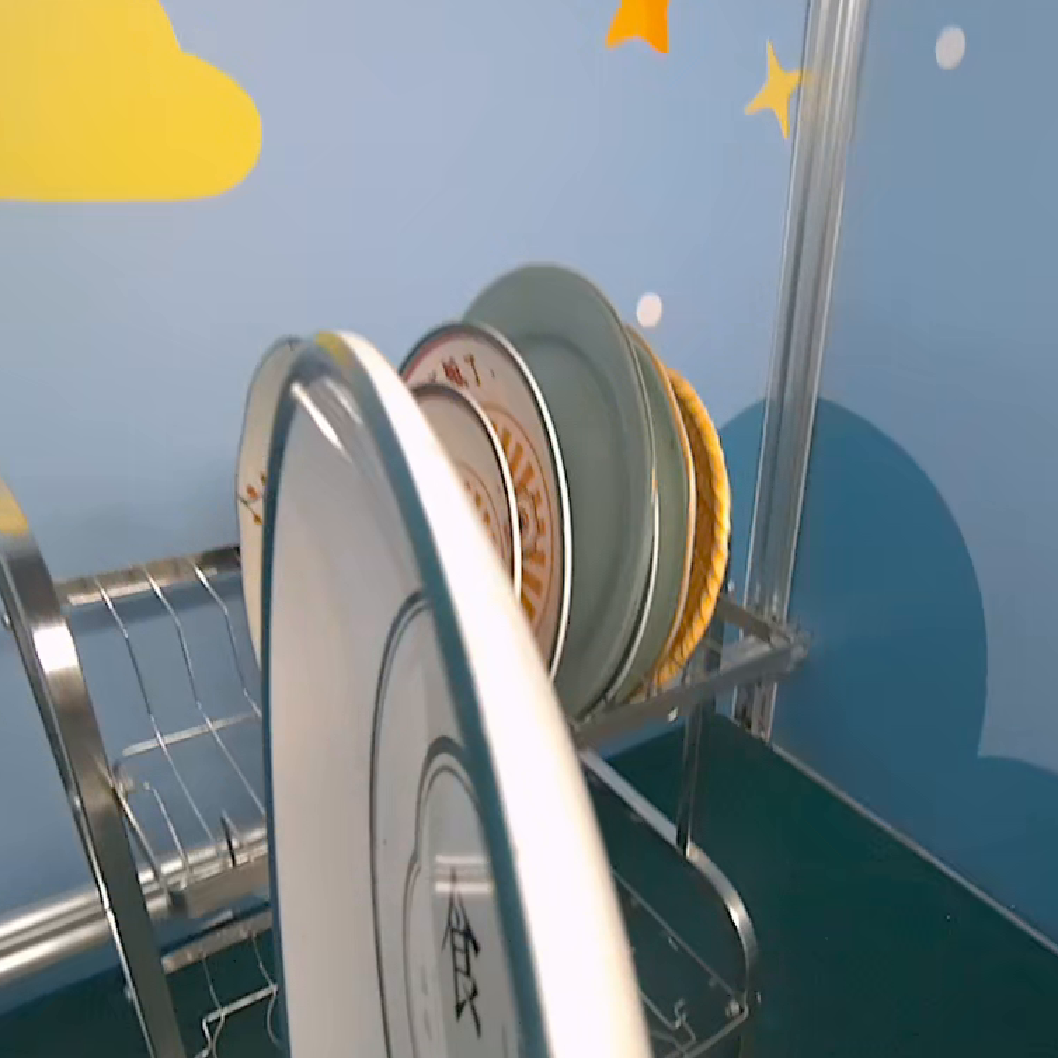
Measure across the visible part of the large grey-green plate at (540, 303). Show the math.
Physical span ≈ 17.7 cm
Opposite edges: (536, 266), (629, 655)
Span in the image = √((629 - 536)² + (655 - 266)²) = 400 px
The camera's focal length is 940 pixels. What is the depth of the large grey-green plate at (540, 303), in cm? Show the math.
Depth = focal length × physical span / span in the image = 940 × 17.7 / 400 = 41.6 cm
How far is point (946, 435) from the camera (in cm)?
79.1
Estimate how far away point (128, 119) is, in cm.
50.2
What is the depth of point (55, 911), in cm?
62.0
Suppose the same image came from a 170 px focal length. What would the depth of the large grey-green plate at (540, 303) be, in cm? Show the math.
Depth = focal length × physical span / span in the image = 170 × 17.7 / 400 = 7.5 cm
